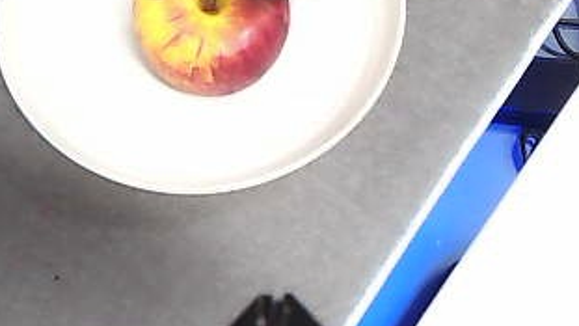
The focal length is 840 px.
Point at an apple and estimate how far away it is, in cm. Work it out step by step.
Pixel: (209, 28)
Endpoints: (134, 13), (287, 13)
Apparent span = 287 - 134 = 153 px
Real span ≈ 7.2 cm
Depth = focal length · real span / apparent span = 840 · 7.2 / 153 = 39.5 cm
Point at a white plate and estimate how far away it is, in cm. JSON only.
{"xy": [80, 81], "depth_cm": 41.4}
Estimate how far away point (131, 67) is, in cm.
41.8
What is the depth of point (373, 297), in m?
0.386
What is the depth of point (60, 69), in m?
0.416
